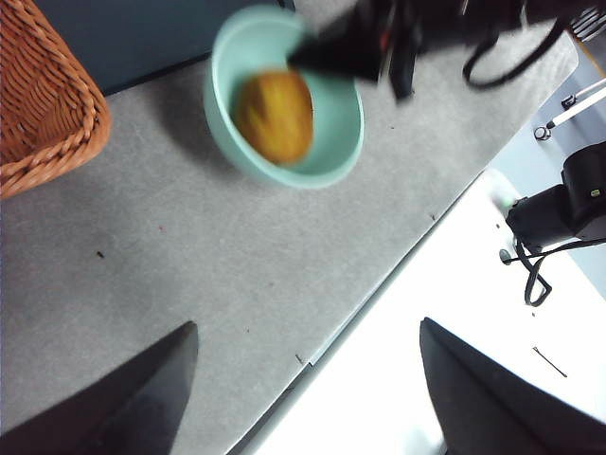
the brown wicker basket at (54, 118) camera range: 26.0 cm
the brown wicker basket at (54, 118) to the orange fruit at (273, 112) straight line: 14.0 cm
